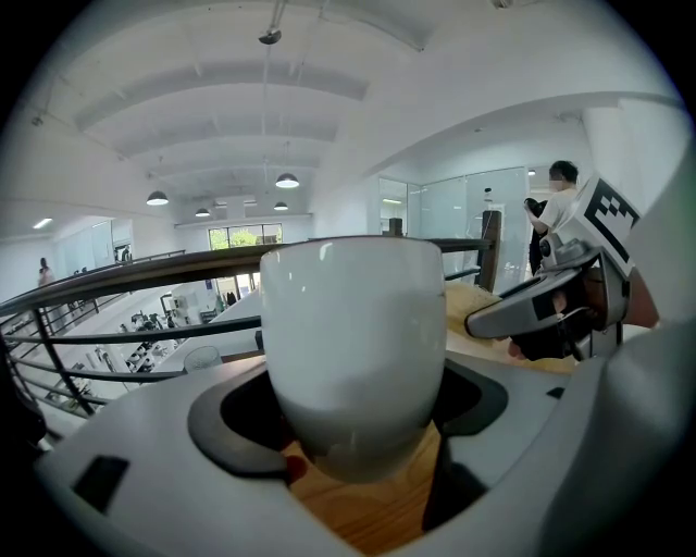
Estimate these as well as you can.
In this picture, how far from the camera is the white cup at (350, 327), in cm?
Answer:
The depth of the white cup at (350, 327) is 5.4 cm.
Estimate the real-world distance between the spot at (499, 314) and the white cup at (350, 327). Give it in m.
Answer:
The spot at (499, 314) and the white cup at (350, 327) sit about 0.135 m from each other.
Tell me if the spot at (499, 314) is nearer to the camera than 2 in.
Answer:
No
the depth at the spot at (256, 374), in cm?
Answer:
From the viewpoint of this photo, the spot at (256, 374) is 7.1 cm away.
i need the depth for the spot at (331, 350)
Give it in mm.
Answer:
The range from the camera to the spot at (331, 350) is 55 mm.
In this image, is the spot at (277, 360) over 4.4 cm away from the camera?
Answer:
Yes
